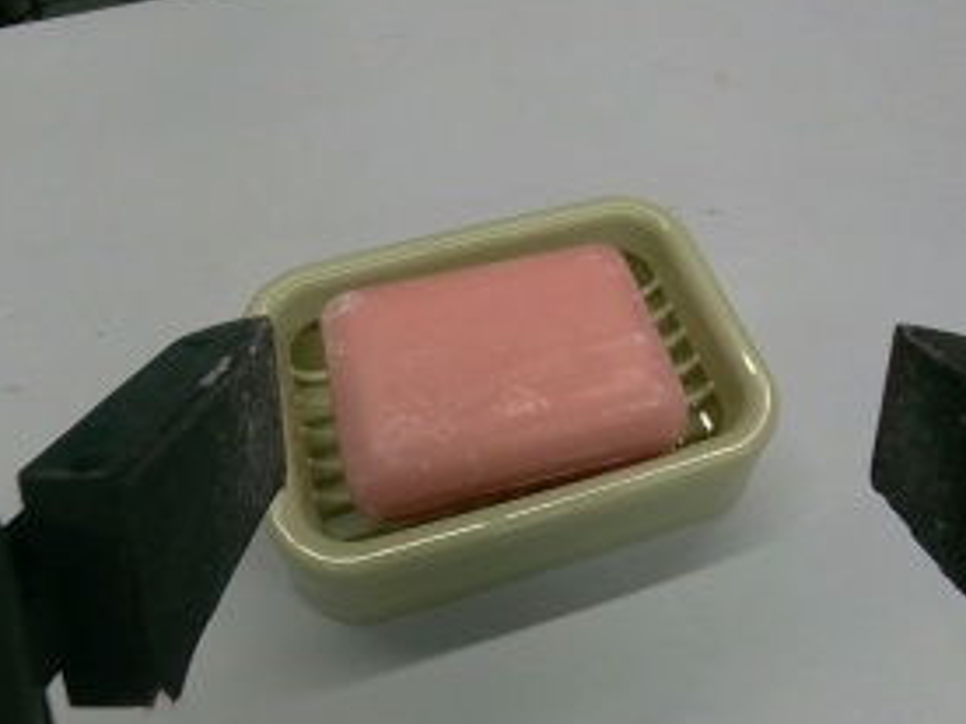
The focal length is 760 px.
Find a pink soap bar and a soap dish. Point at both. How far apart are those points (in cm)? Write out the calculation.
Pink soap bar: at (505, 389), depth ≈ 16.5 cm
Soap dish: at (372, 571), depth ≈ 15.9 cm
Difference in the image plane ≈ 4.7 cm
Depth difference = 16.5 − 15.9 = 0.6 cm
Distance = √(difference in the image plane² + depth difference²) = √(4.7² + 0.6²) = 4.7 cm
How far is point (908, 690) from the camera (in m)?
0.174
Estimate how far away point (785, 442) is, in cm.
20.8
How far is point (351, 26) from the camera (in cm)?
30.8
